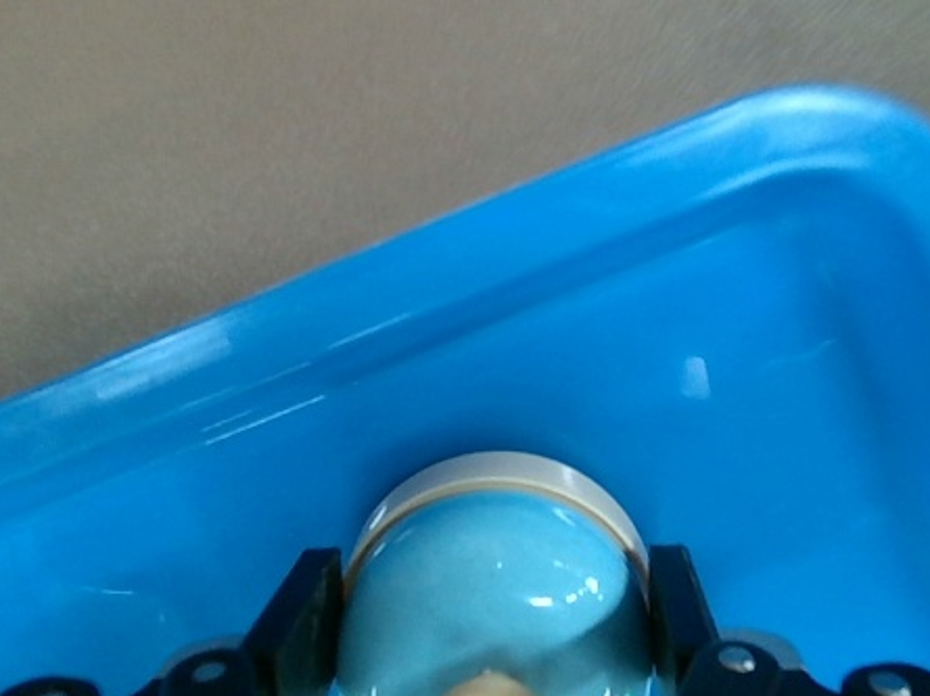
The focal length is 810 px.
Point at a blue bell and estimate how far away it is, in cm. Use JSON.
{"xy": [496, 609], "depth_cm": 12.9}
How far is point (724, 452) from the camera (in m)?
0.167
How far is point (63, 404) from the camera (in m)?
0.134
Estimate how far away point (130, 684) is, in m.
0.174
